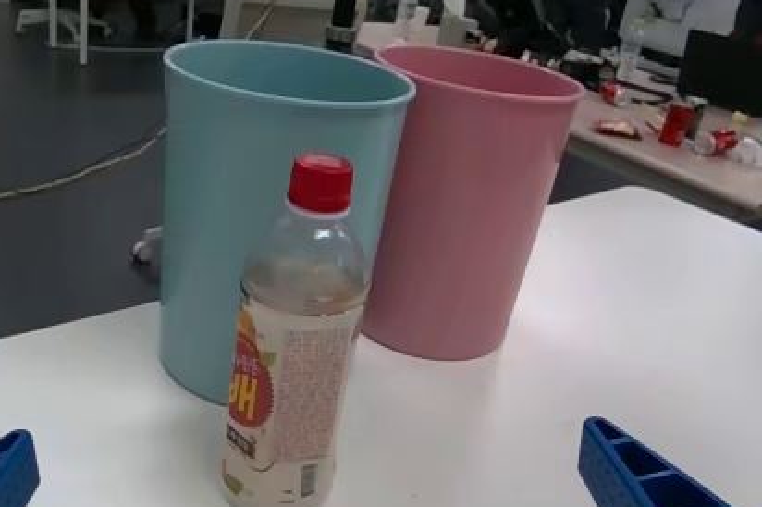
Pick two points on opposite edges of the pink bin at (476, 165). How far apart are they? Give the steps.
Real size ≈ 26.5 cm
Opposite edges: (457, 358), (481, 54)
Size in the image = √((481 - 457)² + (358 - 54)²) = 305 px
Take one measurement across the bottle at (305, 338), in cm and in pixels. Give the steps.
Real size ≈ 6.0 cm
Opposite edges: (237, 326), (349, 347)
Size in the image = √((349 - 237)² + (347 - 326)²) = 114 px
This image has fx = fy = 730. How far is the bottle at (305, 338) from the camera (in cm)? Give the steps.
Distance = focal length · real size / size in the image = 730 · 6.0 / 114 = 38.4 cm
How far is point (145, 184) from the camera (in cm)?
308.3
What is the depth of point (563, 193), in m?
3.519
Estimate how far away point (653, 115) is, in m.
2.021
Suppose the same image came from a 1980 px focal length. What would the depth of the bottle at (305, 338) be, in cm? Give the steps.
Distance = focal length · real size / size in the image = 1980 · 6.0 / 114 = 104.2 cm
